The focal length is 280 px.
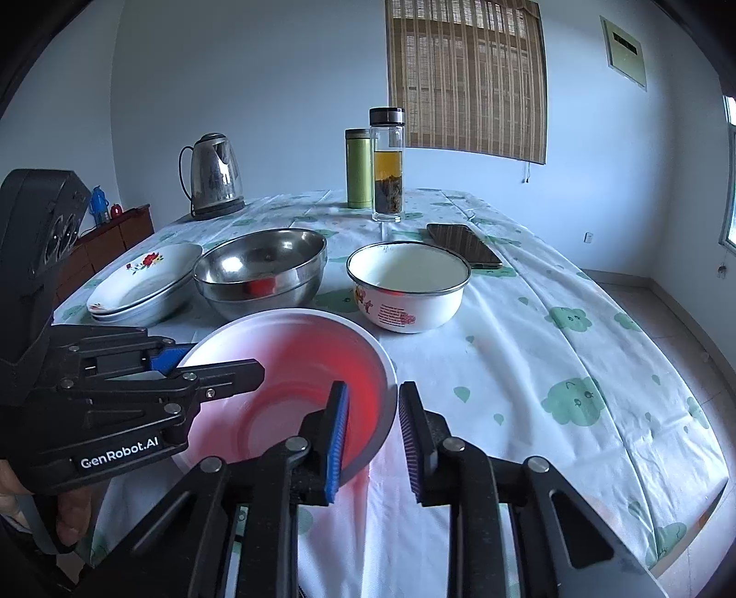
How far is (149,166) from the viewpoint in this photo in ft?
5.273

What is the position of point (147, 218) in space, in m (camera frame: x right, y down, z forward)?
(-2.000, -0.877, 1.829)

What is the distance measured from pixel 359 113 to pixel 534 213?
4.764 ft

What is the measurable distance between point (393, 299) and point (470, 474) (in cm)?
14.8

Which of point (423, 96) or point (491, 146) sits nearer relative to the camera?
point (423, 96)

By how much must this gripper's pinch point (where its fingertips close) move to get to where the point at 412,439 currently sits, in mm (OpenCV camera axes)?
(12, 3, -45)

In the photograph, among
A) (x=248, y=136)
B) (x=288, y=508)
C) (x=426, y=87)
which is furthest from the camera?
(x=248, y=136)

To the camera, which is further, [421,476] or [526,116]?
[526,116]

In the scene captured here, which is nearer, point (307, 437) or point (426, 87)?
point (307, 437)

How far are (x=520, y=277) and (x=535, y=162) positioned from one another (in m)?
1.940

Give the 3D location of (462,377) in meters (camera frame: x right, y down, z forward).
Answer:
(0.065, 0.043, 0.189)

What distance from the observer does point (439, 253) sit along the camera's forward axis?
26.3 centimetres

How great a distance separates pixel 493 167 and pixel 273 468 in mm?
2113

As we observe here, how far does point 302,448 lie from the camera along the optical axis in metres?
0.075

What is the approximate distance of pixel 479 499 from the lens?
0.053m

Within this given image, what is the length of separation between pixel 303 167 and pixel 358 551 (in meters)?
2.019

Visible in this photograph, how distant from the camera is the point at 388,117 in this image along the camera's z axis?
0.395 metres

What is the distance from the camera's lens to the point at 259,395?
16.2cm

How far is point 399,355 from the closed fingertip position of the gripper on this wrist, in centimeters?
8.2

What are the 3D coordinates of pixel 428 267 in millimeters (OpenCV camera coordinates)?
(57, -49, 270)

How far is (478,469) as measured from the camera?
64 mm

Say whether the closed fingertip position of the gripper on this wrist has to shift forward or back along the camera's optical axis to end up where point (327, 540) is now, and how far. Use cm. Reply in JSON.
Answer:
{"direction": "back", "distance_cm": 2.7}

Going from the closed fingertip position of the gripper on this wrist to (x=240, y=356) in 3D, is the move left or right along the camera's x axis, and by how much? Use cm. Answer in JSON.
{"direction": "left", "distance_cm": 7.9}

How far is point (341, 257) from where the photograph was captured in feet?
1.190

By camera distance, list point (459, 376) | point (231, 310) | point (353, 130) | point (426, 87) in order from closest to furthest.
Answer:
point (459, 376) < point (231, 310) < point (353, 130) < point (426, 87)

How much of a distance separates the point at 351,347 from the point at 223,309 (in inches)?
5.11

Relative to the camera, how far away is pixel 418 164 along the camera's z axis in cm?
170.4
